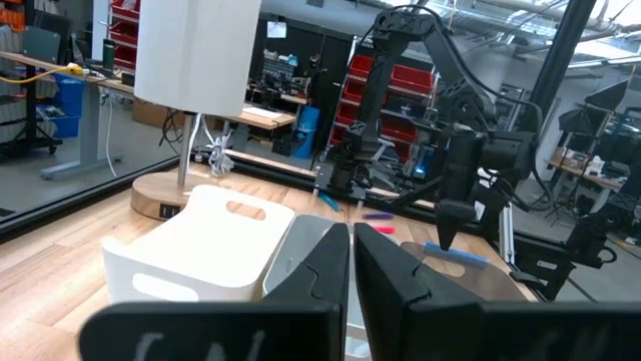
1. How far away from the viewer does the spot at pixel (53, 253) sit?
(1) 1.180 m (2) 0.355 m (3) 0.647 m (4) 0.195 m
(2) 0.355 m
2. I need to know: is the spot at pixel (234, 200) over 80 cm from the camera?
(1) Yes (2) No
(2) No
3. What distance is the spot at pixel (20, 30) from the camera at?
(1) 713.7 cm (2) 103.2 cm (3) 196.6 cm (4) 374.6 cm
(3) 196.6 cm
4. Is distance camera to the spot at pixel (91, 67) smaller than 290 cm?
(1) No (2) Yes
(2) Yes
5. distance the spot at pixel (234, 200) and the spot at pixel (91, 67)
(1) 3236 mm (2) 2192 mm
(2) 2192 mm
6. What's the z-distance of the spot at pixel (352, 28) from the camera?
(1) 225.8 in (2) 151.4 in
(2) 151.4 in
